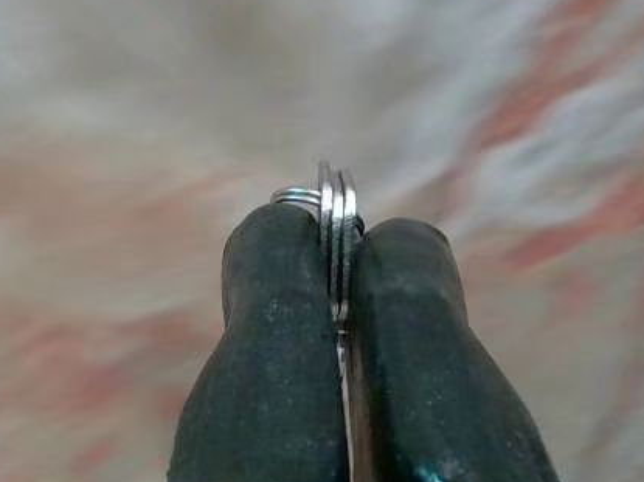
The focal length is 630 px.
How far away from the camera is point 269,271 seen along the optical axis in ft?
0.26

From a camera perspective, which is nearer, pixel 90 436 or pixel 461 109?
pixel 461 109

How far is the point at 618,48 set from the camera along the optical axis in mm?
284

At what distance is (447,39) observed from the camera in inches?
10.13

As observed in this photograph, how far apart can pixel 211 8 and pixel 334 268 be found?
0.536 ft

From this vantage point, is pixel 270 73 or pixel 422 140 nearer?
pixel 270 73

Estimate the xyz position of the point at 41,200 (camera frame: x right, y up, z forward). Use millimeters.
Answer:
(-115, 16, 249)

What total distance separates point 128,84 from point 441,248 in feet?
0.58

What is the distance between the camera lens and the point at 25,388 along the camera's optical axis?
30.7 cm

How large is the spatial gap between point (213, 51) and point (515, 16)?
0.13m

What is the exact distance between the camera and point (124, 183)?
255 millimetres

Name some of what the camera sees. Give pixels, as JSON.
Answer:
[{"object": "metal key ring", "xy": [329, 199]}]

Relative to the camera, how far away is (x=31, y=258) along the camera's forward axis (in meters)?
0.26

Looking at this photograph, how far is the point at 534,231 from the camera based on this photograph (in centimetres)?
33.8

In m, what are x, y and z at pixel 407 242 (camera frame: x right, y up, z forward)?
(0.012, 0.000, 0.087)

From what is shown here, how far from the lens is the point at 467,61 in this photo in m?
0.27

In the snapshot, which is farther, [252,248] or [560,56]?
[560,56]

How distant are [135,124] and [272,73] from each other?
0.06 m
